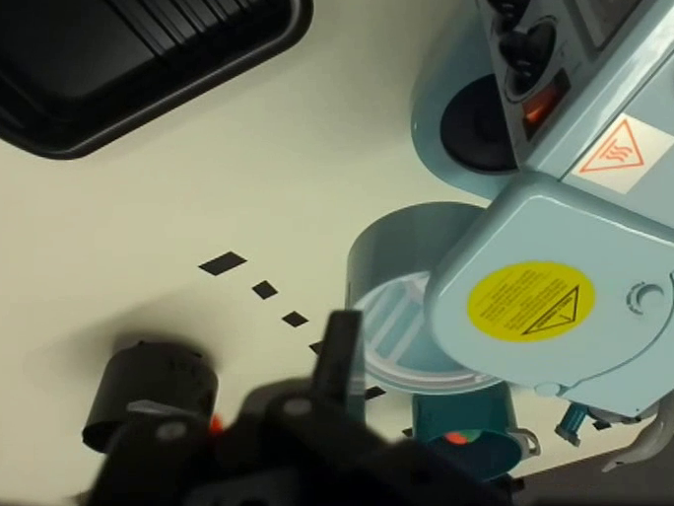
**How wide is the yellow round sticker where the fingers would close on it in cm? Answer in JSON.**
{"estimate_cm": 6.3}

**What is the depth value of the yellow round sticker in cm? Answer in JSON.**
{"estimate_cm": 36.6}

